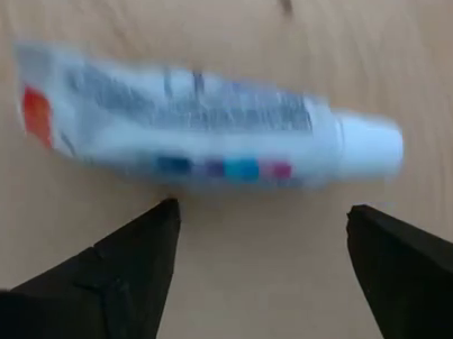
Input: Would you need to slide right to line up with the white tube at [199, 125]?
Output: No.
